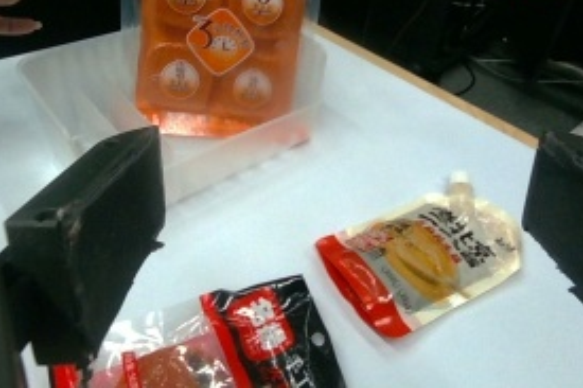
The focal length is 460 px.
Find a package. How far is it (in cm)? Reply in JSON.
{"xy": [418, 259], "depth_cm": 33.0}
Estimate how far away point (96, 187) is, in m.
0.071
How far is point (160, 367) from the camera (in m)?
0.251
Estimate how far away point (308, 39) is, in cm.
43.9
